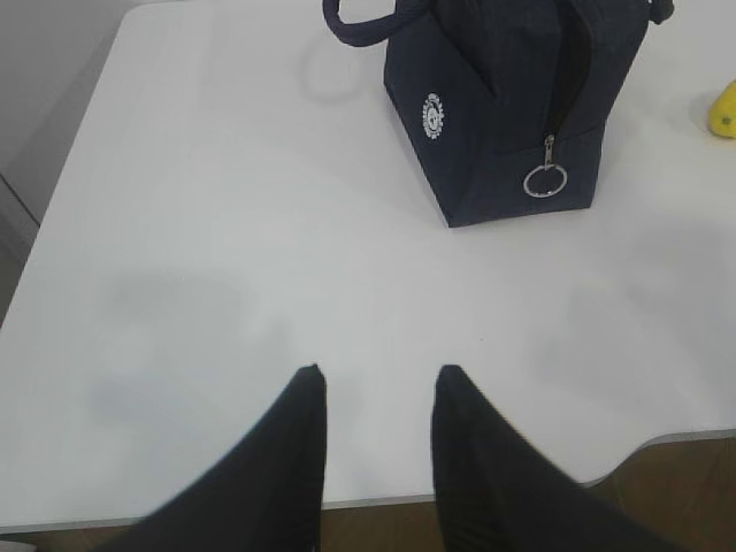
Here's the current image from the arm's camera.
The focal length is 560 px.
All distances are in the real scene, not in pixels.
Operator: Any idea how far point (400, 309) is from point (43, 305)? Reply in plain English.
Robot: Point (400, 309) and point (43, 305) are 27.0 centimeters apart.
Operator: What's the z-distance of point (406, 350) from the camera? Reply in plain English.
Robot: From the viewpoint of this photo, point (406, 350) is 39.1 centimeters away.
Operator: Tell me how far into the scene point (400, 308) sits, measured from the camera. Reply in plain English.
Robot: Point (400, 308) is at a depth of 41.2 centimeters.
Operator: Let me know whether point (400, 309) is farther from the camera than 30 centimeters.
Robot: Yep
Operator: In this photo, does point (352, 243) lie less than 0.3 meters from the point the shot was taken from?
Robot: Nope
